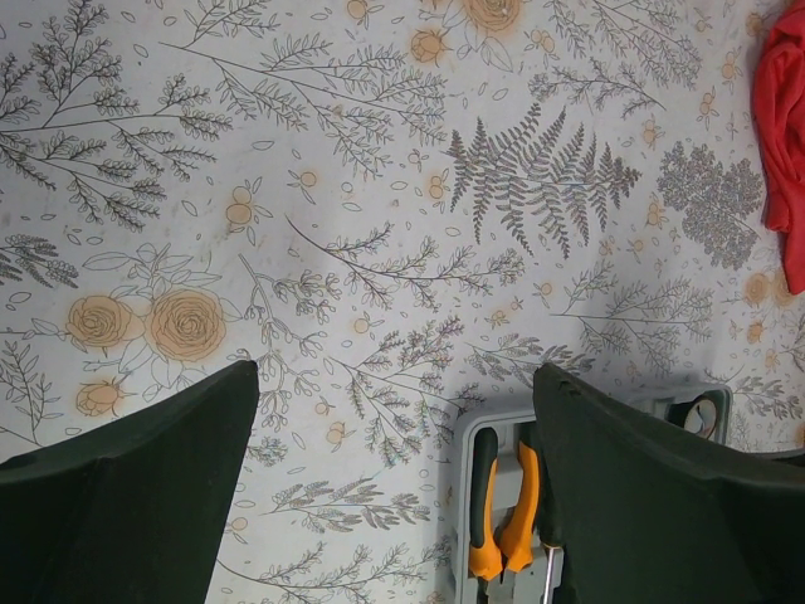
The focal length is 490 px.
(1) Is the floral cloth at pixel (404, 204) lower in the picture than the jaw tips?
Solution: no
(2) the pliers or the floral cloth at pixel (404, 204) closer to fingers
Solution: floral cloth
